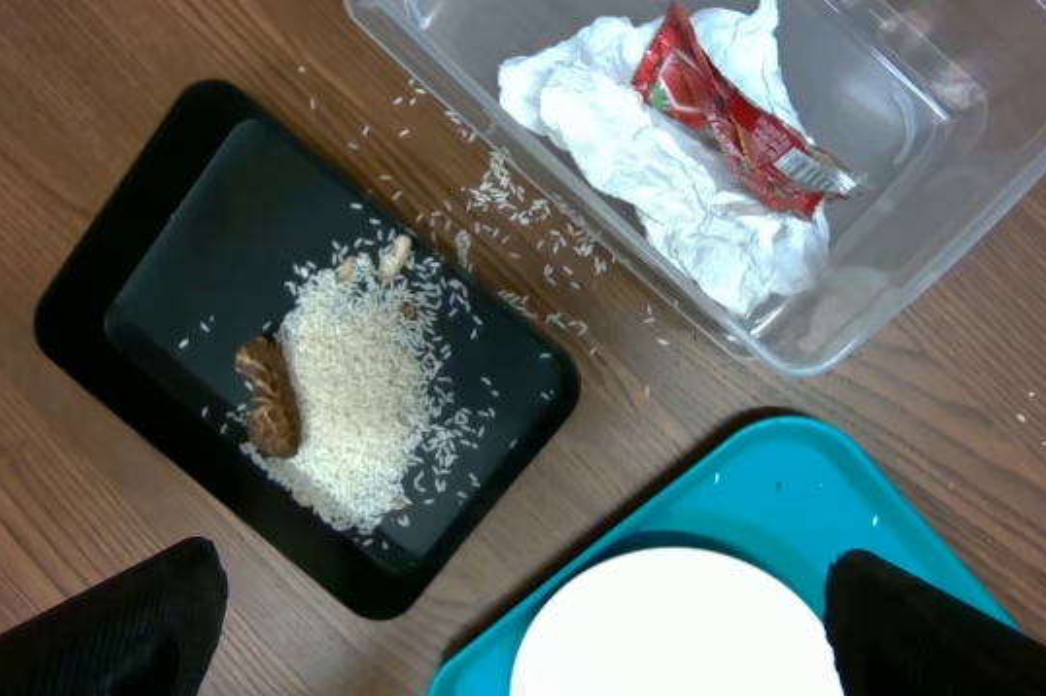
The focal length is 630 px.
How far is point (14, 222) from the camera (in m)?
0.391
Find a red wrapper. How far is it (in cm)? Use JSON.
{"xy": [788, 172], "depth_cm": 30.0}
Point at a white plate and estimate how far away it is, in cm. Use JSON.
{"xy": [671, 623], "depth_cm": 36.1}
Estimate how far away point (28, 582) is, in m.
0.403
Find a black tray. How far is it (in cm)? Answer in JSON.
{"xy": [226, 210], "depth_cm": 37.5}
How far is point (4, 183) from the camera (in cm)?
39.0
